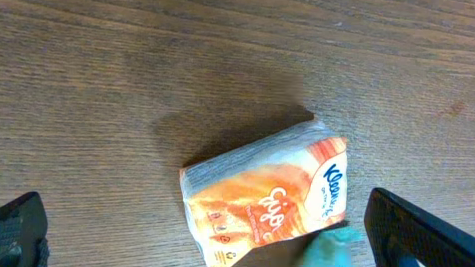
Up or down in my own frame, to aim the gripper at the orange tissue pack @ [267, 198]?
down
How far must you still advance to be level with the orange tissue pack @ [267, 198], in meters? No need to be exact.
roughly 0.03 meters
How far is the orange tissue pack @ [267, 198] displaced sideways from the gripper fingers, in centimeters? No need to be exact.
right by 3 centimeters
